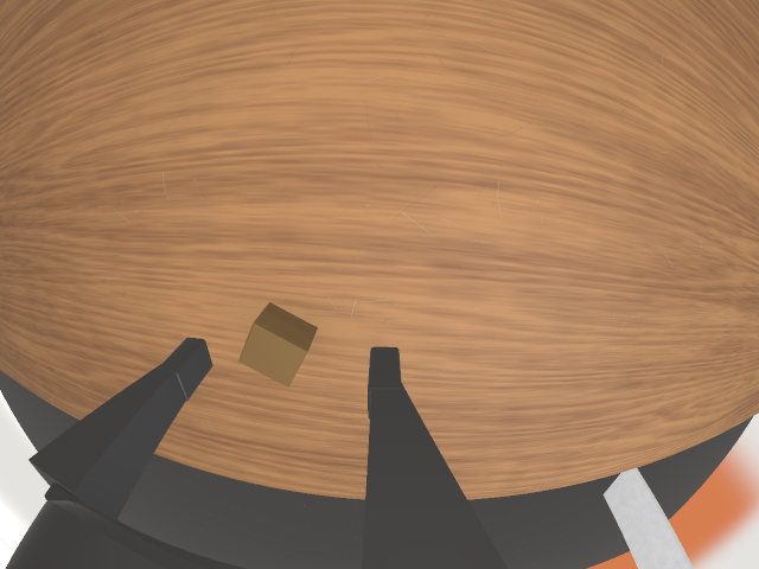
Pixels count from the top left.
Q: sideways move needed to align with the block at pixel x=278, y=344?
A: left 10 millimeters
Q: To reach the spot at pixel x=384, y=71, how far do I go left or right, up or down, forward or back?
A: right 37 millimeters / up 109 millimeters / forward 45 millimeters
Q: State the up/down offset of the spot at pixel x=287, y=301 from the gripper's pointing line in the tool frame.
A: up 3 millimeters
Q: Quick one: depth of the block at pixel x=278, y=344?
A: 133 millimeters
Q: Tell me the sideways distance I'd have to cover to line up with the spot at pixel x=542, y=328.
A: right 123 millimeters
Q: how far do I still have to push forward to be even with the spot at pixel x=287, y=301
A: 45 millimeters
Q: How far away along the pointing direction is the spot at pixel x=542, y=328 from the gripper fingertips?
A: 43 millimeters
